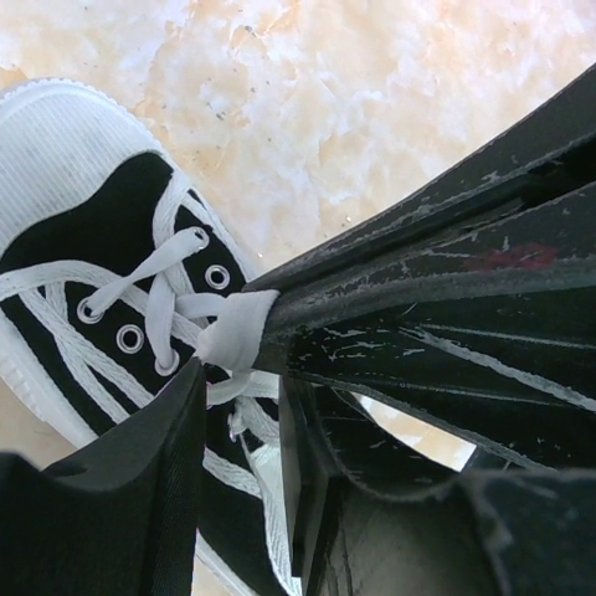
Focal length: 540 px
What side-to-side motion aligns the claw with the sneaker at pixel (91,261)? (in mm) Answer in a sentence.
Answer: Measured left/right from the fingertips, the sneaker at pixel (91,261) sits 51 mm to the left.
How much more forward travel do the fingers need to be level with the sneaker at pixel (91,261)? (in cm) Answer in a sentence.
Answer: The forward offset of the sneaker at pixel (91,261) from the gripper's fingertips along the gripper's axis is 4.0 cm.
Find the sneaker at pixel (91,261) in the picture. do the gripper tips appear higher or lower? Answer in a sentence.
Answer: In the picture, the gripper tips appear lower than the sneaker at pixel (91,261).
